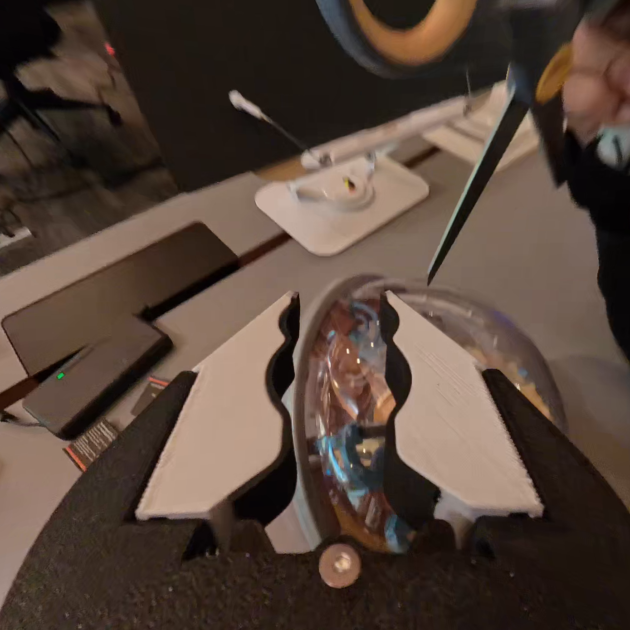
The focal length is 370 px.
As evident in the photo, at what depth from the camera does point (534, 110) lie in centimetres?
12.9

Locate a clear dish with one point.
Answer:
(488, 331)

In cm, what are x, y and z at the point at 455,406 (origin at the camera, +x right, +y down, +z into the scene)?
(3.2, 2.1, 8.0)

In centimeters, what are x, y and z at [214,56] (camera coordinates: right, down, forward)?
(-7.7, -20.2, 30.4)

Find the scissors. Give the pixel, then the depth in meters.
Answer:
(473, 189), 0.157 meters

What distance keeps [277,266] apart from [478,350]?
0.289m

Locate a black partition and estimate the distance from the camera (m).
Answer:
(213, 38), 0.300 m

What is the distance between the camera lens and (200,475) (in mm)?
69

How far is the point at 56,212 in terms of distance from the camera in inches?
64.89

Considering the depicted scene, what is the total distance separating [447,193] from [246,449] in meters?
0.561

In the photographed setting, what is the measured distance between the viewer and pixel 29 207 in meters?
1.670

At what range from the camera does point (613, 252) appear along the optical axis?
0.251 meters

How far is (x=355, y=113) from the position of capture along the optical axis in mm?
371

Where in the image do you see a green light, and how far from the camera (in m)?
(61, 376), 0.370 m

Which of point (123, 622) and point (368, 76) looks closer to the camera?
point (123, 622)

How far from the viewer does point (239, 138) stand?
0.335 m

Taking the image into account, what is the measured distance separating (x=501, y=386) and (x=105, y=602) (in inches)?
3.36

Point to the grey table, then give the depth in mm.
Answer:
(520,236), 488 mm

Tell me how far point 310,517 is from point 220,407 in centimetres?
15.9

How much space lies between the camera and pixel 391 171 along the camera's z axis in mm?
573

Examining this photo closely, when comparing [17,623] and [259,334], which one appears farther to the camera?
[259,334]

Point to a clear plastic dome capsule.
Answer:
(463, 340)
